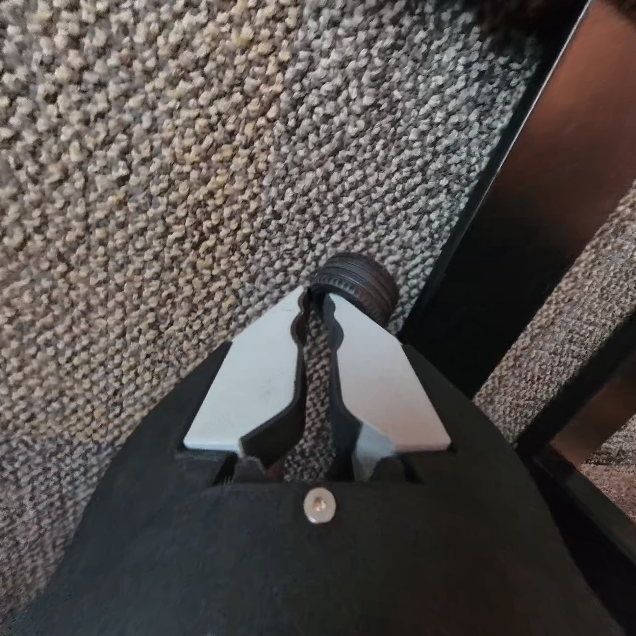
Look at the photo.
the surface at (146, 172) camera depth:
11.9cm
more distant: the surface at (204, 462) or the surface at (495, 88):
The surface at (495, 88)
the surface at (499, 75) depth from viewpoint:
12.7cm
